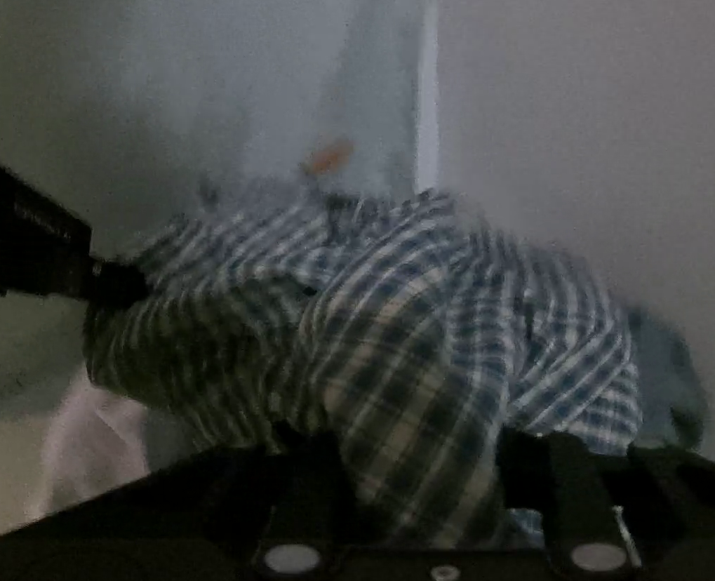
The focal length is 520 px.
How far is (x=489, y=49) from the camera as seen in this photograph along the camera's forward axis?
299mm

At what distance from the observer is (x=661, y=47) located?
0.19 metres

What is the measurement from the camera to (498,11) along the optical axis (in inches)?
11.05

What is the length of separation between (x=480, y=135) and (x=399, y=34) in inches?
3.71

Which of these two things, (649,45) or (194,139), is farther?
(194,139)

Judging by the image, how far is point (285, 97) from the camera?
0.34 metres

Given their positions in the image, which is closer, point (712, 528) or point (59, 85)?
point (712, 528)

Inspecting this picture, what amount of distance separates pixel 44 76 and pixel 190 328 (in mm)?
221

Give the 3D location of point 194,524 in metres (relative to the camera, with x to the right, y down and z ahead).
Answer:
(-0.024, 0.032, 0.066)

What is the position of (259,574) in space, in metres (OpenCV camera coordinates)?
(-0.013, 0.033, 0.055)

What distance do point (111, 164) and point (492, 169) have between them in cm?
25.8

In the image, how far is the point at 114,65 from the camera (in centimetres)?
28.9

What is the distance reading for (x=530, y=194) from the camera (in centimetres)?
30.3

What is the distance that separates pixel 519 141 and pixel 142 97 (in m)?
0.24

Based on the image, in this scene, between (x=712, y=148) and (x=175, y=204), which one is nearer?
(x=712, y=148)

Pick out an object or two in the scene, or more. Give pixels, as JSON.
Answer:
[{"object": "blue-and-white checked cotton shirt", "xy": [368, 297]}]

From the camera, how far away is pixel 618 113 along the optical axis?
0.728 feet

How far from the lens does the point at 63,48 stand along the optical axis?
0.887 ft
